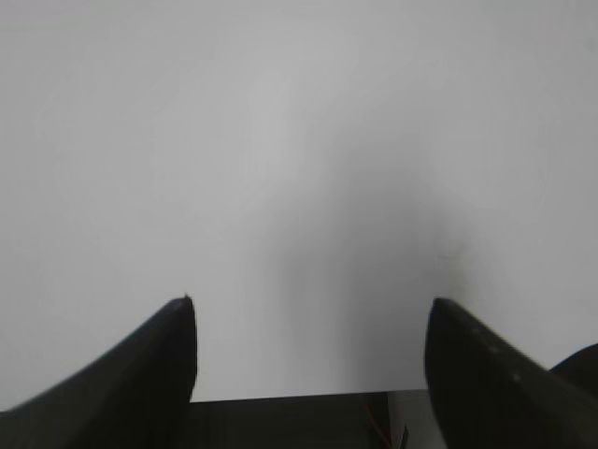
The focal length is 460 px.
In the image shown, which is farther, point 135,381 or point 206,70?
point 206,70

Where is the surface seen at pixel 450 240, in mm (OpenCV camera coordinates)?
(90, 18, 278)

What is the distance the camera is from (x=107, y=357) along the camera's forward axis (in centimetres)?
8.7

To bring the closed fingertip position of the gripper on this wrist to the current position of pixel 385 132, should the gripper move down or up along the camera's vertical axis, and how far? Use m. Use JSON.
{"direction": "up", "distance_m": 0.080}

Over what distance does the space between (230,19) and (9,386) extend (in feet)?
0.98

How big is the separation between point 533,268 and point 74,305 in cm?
29.7

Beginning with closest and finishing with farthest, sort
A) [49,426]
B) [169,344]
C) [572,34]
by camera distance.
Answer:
[49,426] < [169,344] < [572,34]

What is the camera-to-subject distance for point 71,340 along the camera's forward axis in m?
0.32

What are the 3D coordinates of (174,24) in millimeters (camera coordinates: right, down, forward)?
(-77, -113, 279)

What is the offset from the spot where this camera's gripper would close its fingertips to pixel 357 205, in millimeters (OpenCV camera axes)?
(32, -36, 162)

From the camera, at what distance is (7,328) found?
0.32m

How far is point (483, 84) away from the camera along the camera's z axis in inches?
10.39

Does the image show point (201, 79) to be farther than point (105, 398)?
Yes

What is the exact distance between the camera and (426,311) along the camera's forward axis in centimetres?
28.7

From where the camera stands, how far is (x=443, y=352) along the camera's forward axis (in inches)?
4.21

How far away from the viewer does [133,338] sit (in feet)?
0.31

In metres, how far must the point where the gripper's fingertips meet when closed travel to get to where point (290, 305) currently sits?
0.18

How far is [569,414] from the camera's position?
0.07 meters

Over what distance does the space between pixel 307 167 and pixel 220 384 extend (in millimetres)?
159

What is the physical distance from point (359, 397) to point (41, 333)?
0.740 feet

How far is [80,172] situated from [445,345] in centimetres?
26.8

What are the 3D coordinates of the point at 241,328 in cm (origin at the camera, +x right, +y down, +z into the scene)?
(-4.0, 7.7, 30.4)

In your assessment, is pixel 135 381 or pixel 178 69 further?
pixel 178 69

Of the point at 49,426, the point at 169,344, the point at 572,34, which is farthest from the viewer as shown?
the point at 572,34

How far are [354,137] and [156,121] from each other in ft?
0.41

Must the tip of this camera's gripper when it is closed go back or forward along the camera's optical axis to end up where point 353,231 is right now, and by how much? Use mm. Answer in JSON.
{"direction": "forward", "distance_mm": 165}

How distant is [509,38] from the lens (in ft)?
0.85
